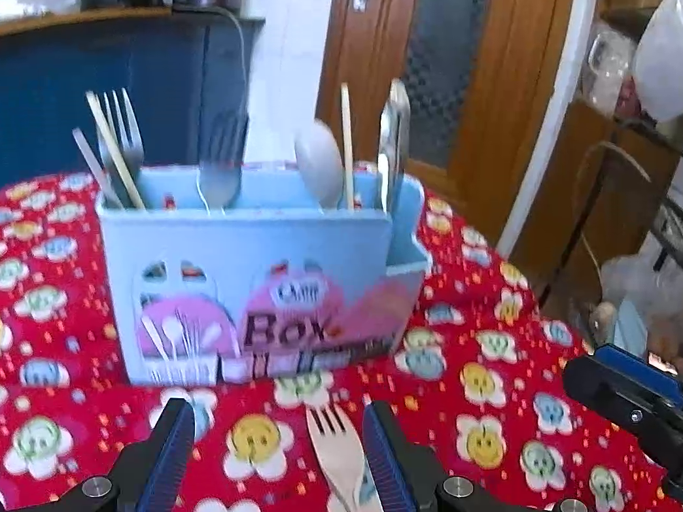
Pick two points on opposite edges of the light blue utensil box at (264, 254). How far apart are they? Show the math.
Real size ≈ 12.6 cm
Edges: (258, 168), (274, 375)
Size in pixels = sqrt((274 - 258)^2 + (375 - 168)^2) = 208 px
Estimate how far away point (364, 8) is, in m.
1.15
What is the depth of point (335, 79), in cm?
134.7
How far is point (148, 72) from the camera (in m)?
0.88
